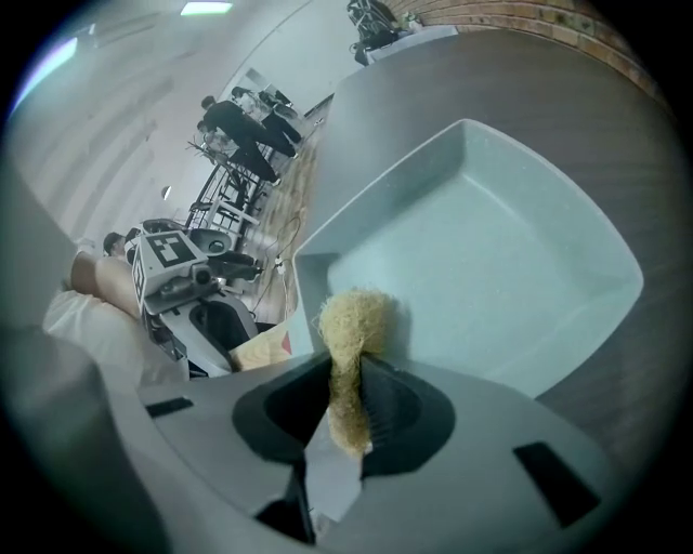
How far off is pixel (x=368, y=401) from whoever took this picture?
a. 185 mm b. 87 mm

b. 87 mm

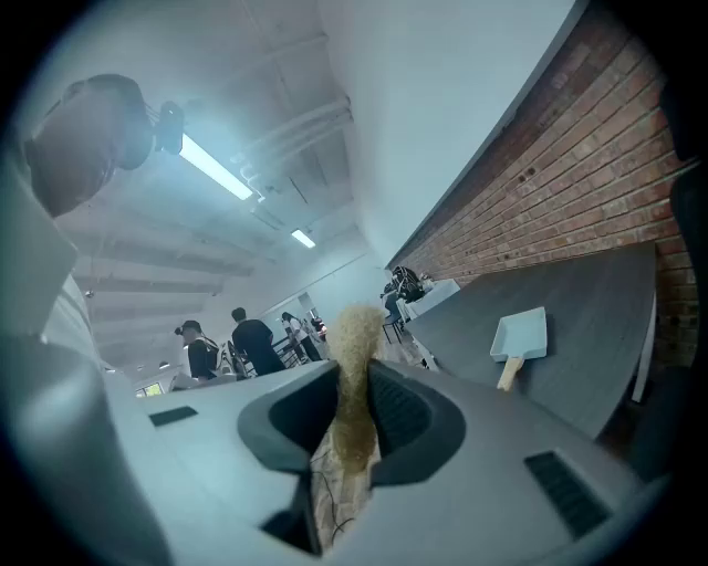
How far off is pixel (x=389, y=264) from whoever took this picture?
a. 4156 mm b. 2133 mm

a. 4156 mm

